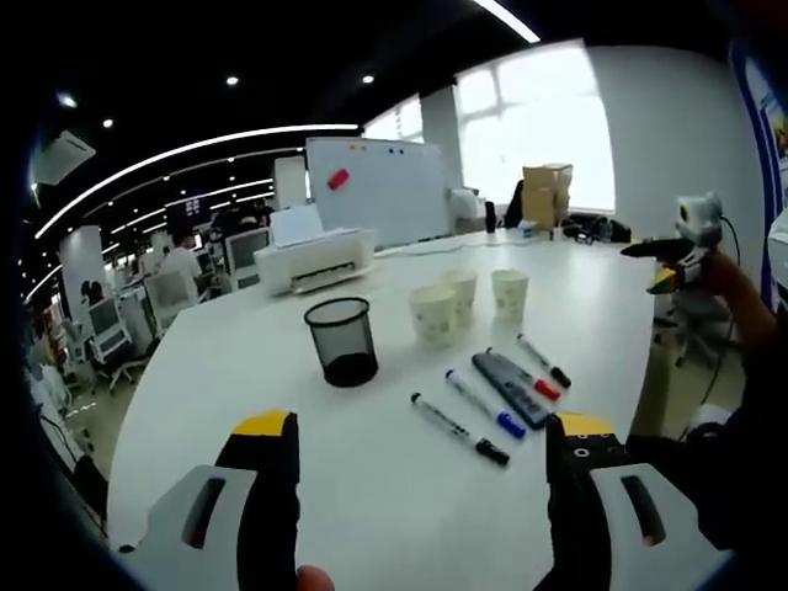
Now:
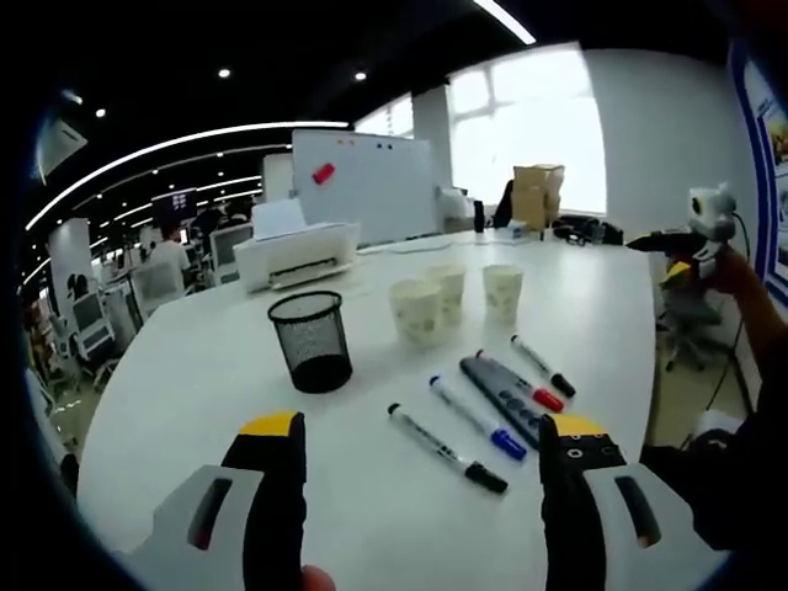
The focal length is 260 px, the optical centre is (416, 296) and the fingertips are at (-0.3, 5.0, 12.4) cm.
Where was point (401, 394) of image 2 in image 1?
[422, 385]
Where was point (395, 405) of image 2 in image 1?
[417, 395]
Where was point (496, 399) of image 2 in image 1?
[502, 388]
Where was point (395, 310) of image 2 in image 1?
[415, 314]
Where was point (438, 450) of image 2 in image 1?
[453, 429]
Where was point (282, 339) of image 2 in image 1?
[317, 340]
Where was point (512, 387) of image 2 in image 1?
[516, 378]
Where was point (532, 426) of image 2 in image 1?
[531, 410]
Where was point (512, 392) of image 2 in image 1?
[516, 382]
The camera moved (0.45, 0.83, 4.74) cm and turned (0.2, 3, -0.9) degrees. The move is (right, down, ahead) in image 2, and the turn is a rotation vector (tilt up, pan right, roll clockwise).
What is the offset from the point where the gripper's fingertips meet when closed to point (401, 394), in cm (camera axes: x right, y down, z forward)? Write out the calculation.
Match in image 1: (422, 385)
Lens distortion: small
Without the rotation = (422, 385) rotated by (-0.2, -3, 0.9) degrees = (407, 386)
Shift in y = 386 - 394 = -8 px, too small to triangulate
Depth by eye: about 26.9 cm
Right of the camera: about -1.6 cm
Down from the camera: about 10.7 cm
Offset = (right, down, depth) - fingertips = (-1.6, 10.7, 26.9) - (-0.3, 5.0, 12.4) = (-1.3, 5.7, 14.5) cm
Would the fingertips close on that exact spot? no
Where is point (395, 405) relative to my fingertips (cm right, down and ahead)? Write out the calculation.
Match in image 1: (417, 395)
Lens distortion: small
Without the rotation = (417, 395) rotated by (-0.2, -3, 0.9) degrees = (402, 396)
Shift in y = 396 - 405 = -9 px, too small to triangulate
Depth by eye: about 23.6 cm
Right of the camera: about -2.0 cm
Down from the camera: about 10.6 cm
Offset = (right, down, depth) - fingertips = (-2.0, 10.6, 23.6) - (-0.3, 5.0, 12.4) = (-1.7, 5.6, 11.2) cm
Would the fingertips close on that exact spot? no
